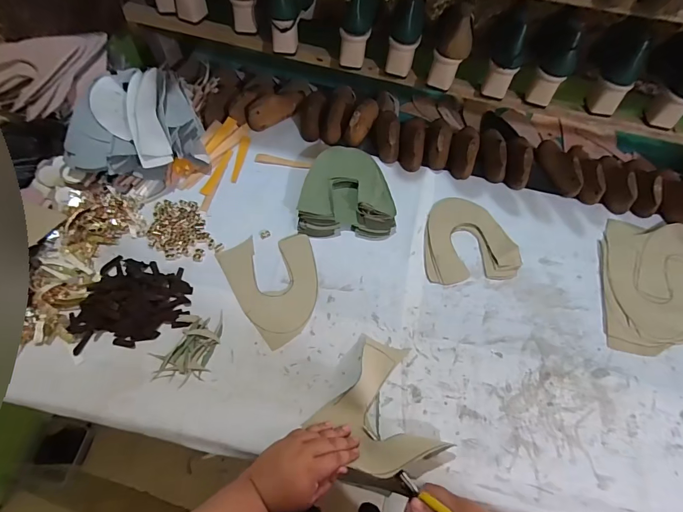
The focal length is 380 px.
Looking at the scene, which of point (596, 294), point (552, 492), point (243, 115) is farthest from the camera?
point (243, 115)

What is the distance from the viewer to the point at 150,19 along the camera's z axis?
0.814 m

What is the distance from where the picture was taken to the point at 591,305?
25.59 inches

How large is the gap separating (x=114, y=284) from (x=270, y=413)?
31.8cm

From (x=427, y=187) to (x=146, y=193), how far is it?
0.539 metres

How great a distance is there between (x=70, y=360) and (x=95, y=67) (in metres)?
0.531

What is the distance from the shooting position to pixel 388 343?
23.46 inches

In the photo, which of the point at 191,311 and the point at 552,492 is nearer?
the point at 552,492

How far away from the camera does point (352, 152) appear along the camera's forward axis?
2.368ft

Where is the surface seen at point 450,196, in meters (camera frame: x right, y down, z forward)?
(0.215, -0.117, 0.748)

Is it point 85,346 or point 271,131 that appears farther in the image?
point 271,131

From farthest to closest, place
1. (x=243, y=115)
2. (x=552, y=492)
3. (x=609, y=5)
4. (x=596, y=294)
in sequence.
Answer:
1. (x=243, y=115)
2. (x=596, y=294)
3. (x=609, y=5)
4. (x=552, y=492)

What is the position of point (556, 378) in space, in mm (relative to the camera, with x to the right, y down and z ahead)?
(329, 188, 582)

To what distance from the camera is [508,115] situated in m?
1.050

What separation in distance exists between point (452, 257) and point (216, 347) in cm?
42.6

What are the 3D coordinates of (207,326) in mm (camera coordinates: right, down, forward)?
(-208, 110, 592)

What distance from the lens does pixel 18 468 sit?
3.701ft

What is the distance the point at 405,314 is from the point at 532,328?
0.208 meters

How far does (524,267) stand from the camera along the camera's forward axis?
0.676m

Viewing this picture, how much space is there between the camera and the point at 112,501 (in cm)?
115.4

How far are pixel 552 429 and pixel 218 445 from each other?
47.5cm

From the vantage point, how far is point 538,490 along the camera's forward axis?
505 mm

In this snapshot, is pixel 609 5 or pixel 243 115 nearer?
pixel 609 5
